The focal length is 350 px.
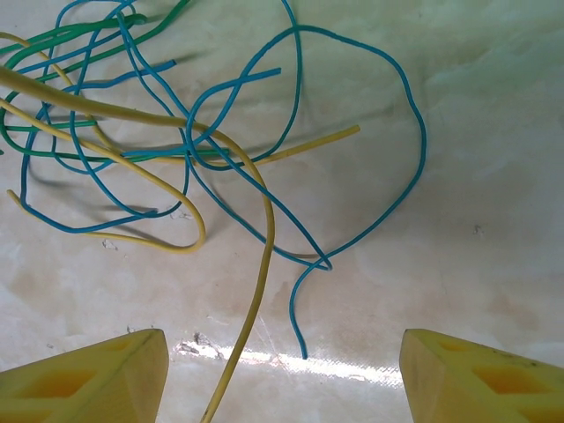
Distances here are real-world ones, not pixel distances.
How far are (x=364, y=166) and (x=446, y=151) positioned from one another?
3.6cm

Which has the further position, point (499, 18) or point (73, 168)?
point (73, 168)

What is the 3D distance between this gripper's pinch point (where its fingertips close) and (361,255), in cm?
8.2

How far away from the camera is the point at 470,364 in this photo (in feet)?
0.230

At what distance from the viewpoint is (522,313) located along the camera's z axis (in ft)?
0.477

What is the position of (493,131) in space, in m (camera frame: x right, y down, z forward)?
(0.091, -0.036, 0.148)

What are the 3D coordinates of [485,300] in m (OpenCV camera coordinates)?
(0.088, 0.037, 0.150)

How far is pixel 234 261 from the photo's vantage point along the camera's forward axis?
18.5 centimetres

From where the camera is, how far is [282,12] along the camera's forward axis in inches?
6.88

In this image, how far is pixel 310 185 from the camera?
0.564 ft

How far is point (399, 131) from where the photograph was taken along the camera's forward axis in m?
0.159

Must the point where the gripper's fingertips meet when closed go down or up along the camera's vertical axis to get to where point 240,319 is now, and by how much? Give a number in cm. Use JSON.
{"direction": "down", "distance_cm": 2.0}

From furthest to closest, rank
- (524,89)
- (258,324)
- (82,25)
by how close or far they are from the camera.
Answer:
(82,25) > (258,324) > (524,89)

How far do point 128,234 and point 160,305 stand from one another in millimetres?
46

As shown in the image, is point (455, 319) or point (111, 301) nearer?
point (455, 319)

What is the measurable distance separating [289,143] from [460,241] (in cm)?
9.2

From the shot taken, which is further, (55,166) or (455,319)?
(55,166)

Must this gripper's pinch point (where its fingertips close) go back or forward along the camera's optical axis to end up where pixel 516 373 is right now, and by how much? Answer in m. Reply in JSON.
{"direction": "back", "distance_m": 0.024}

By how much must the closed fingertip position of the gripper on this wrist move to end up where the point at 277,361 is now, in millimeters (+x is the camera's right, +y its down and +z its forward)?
(-3, 40, 85)

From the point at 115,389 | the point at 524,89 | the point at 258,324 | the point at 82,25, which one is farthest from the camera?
the point at 82,25

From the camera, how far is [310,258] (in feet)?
0.566

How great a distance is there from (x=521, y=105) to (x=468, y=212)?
50mm

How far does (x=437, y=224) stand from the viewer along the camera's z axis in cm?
15.5

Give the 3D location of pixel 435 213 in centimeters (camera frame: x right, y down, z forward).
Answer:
(6.9, -0.1, 15.5)

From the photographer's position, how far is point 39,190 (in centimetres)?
22.7

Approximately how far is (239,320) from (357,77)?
137mm

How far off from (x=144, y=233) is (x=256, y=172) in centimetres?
8.0
